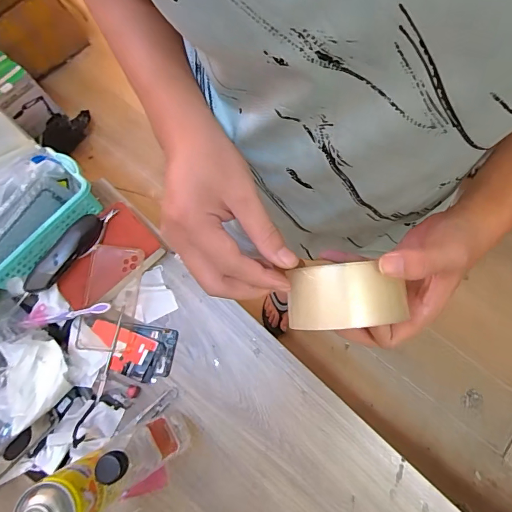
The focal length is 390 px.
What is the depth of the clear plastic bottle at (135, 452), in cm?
49.8
